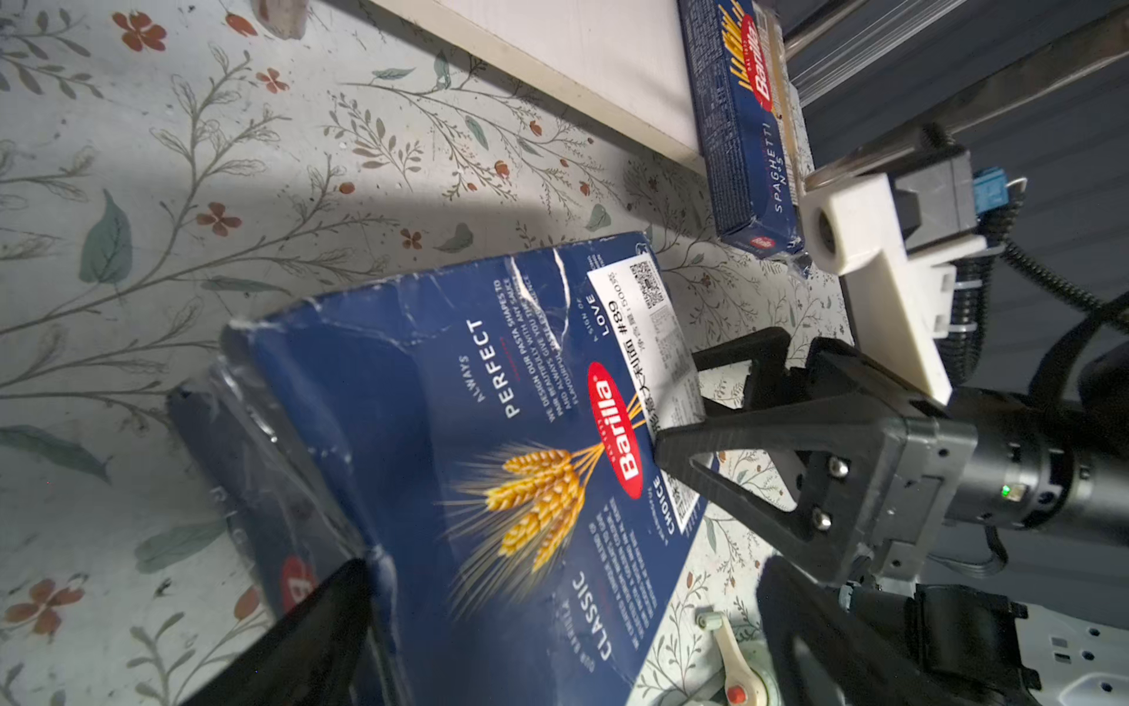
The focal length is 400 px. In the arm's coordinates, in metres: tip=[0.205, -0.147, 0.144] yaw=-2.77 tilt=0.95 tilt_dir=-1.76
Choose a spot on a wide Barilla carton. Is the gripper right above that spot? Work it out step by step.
Wide Barilla carton: pixel (472, 393)
Where the gripper would land: (526, 571)
Offset right in the picture ~ -0.019 m
Offset up in the picture ~ 0.043 m
Picture right, in the arm's axes = (cos(yaw), sin(yaw)) = (cos(-2.77), sin(-2.77)) = (-0.932, -0.363)
Picture up, in the arm's axes = (-sin(yaw), cos(yaw)) = (0.363, -0.932)
Move = offset right * picture right + offset up * picture up = -0.019 * (-0.932, -0.363) + 0.043 * (0.363, -0.932) = (0.033, -0.033) m
New position = tip + move = (0.205, -0.147) + (0.033, -0.033) = (0.238, -0.180) m
Length of the move = sqrt(0.033**2 + (-0.033)**2) = 0.047 m
Lined up (within 0.02 m)? 0.047 >= 0.02, so no
